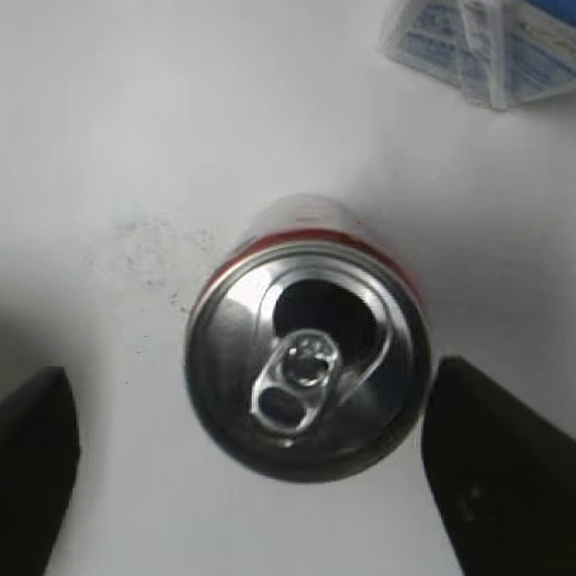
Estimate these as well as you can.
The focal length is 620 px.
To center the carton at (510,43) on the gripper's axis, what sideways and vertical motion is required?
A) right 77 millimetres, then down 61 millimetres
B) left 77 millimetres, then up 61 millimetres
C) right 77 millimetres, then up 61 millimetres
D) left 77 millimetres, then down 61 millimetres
C
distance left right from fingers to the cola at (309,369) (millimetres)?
Right 13 millimetres
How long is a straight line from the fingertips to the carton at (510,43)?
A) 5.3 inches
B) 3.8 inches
A
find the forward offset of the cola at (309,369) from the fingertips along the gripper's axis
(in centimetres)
1.5 centimetres
